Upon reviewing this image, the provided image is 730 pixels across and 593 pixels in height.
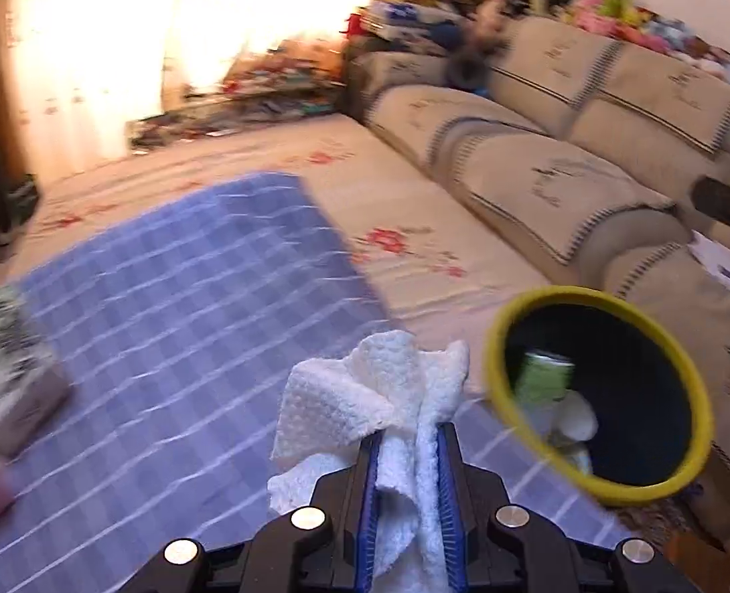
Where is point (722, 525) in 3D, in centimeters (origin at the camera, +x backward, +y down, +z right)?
(-61.3, 55.0, 89.2)

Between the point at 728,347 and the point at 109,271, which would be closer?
the point at 109,271

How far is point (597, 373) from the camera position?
42.4cm

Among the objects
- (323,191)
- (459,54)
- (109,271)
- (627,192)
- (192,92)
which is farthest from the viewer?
(192,92)

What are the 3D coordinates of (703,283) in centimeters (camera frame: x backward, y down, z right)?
(-75.4, -5.8, 81.4)

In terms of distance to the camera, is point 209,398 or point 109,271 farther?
point 109,271

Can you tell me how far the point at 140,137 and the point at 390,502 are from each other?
2.558 m

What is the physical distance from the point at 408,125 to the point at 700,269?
4.286 feet

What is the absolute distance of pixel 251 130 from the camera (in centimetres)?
213.6

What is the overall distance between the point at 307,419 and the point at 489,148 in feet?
4.605

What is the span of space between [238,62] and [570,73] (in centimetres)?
193.3

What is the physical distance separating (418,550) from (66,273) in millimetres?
342

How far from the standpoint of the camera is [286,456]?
123 millimetres

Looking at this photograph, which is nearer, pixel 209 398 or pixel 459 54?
pixel 209 398

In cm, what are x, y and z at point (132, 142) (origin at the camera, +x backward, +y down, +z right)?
(-202.4, -93.0, -136.9)

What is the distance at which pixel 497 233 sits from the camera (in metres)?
1.372

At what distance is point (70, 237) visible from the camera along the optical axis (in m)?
1.351

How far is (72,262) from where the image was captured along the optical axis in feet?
0.950

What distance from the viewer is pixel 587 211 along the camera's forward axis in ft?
3.288

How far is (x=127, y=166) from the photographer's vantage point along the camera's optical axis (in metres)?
1.890

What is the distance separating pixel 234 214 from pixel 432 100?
1.570 m

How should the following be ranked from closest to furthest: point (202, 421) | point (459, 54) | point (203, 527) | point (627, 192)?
point (203, 527)
point (202, 421)
point (627, 192)
point (459, 54)

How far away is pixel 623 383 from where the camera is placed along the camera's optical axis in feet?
1.308
